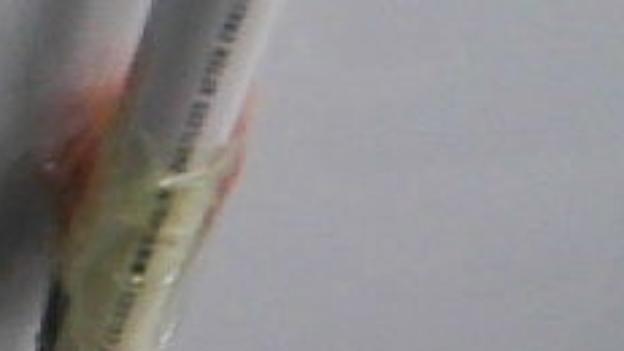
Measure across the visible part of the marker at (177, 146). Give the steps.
True size ≈ 1.8 cm
Endpoints: (114, 124), (234, 166)
Size in pixels = √((234 - 114)² + (166 - 124)²) = 127 px
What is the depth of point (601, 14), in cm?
23.3
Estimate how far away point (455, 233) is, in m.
0.258
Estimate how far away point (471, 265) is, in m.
0.269
